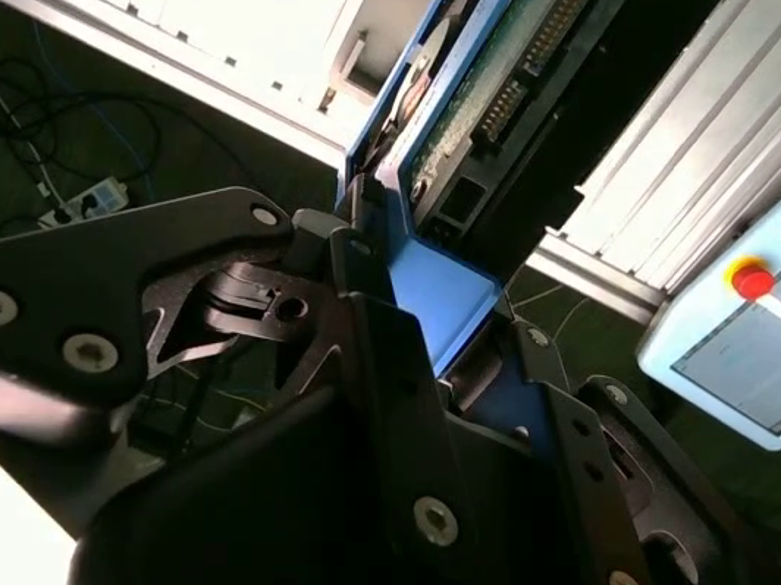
The estimated depth of the red button from the camera is 479 mm.
The estimated width of the red button is 29 mm.
